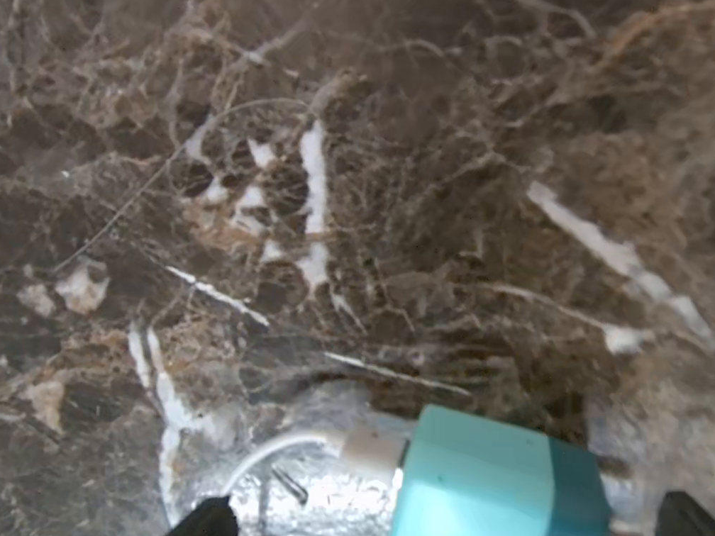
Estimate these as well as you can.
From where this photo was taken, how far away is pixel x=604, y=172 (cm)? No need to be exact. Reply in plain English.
Looking through the camera, pixel x=604, y=172 is about 10 centimeters away.
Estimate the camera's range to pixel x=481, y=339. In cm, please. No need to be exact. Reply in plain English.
Along the camera's viewing axis, pixel x=481, y=339 is 12 centimeters out.
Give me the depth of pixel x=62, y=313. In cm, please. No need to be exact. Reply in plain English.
From the viewpoint of this photo, pixel x=62, y=313 is 15 centimeters away.
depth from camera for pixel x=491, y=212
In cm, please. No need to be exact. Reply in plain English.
Pixel x=491, y=212 lies at roughly 11 centimeters from the camera.
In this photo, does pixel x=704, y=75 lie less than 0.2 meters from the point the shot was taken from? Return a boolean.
True
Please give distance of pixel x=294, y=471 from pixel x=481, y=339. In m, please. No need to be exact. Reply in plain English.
The straight-line distance between pixel x=294, y=471 and pixel x=481, y=339 is 0.06 meters.
